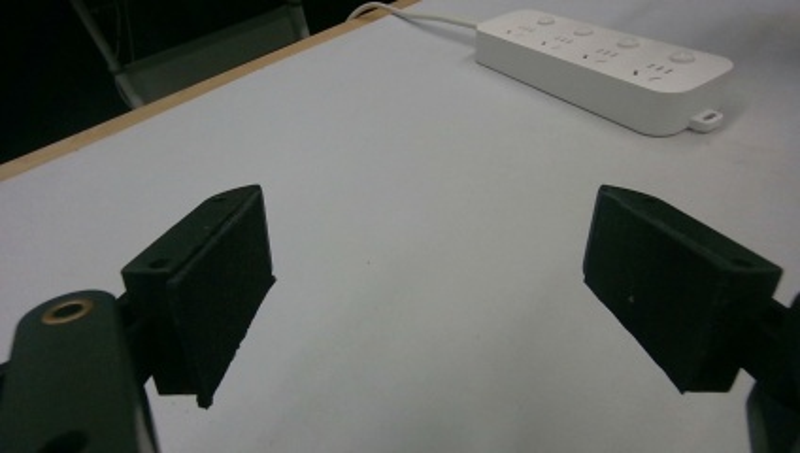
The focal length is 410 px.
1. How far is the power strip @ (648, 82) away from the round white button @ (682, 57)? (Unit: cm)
4.3 centimetres
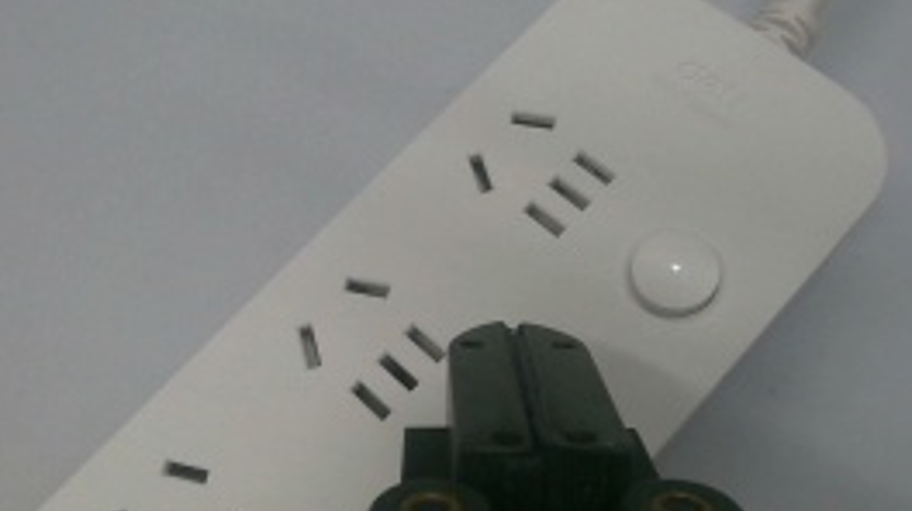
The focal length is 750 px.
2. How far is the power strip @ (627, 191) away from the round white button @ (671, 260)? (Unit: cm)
1.5 centimetres
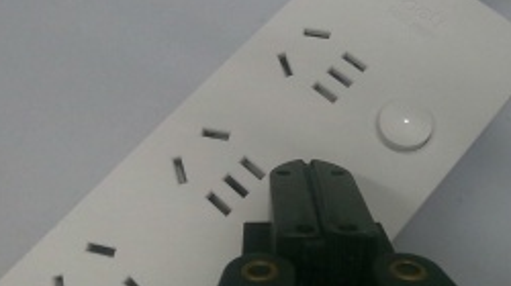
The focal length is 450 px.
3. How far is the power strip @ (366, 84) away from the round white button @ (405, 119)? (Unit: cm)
1.4 centimetres
